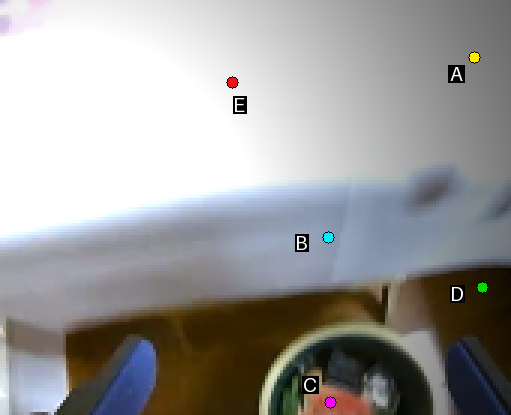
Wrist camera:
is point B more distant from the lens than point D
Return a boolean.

False

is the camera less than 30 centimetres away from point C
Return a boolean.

False

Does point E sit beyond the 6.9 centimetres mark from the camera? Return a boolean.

True

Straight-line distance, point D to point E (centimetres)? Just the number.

80.1

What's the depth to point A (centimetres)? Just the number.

16.7

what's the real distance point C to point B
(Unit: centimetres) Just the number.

43.5

